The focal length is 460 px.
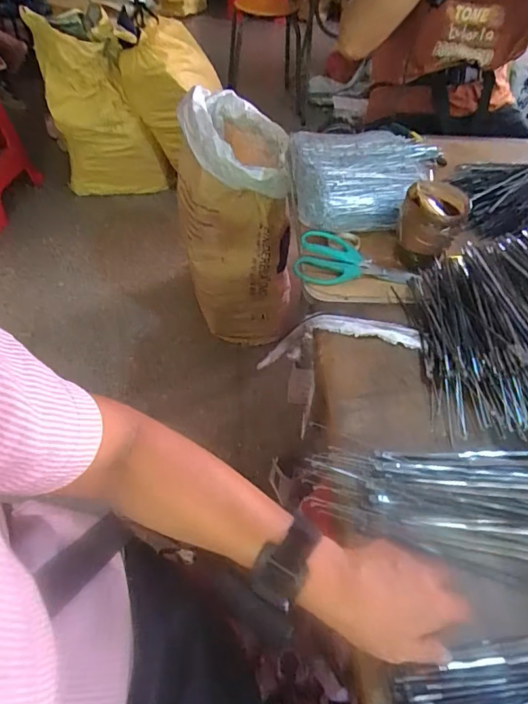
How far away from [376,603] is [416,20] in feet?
3.304

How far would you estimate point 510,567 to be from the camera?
433mm

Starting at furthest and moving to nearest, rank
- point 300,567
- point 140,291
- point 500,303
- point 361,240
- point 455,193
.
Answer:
point 140,291 > point 361,240 > point 455,193 > point 500,303 > point 300,567

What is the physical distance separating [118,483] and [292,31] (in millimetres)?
2325

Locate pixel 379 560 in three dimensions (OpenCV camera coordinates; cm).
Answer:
(8.9, 16.0, 36.4)

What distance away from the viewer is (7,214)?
1541 mm

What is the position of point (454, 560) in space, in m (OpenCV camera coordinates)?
(0.175, 0.190, 0.434)

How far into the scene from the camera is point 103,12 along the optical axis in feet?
3.999

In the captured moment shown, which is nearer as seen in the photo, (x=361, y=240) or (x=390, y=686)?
(x=390, y=686)

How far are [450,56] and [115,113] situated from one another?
0.972 m

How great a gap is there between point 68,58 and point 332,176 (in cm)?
103.0

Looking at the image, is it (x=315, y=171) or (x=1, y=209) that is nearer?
(x=315, y=171)

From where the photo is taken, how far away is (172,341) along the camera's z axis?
1.319 metres

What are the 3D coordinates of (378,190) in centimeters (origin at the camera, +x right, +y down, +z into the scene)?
(17.5, -24.8, 69.5)

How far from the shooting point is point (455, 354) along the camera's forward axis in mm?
541

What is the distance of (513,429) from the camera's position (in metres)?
0.510

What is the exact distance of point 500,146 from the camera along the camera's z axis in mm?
933

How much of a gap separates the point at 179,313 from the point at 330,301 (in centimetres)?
78.9

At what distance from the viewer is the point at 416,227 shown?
24.70 inches

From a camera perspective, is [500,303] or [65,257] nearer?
[500,303]

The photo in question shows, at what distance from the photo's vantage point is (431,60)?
975 millimetres

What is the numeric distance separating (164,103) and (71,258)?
1.850 feet

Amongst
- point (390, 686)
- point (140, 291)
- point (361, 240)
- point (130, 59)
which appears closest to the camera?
point (390, 686)
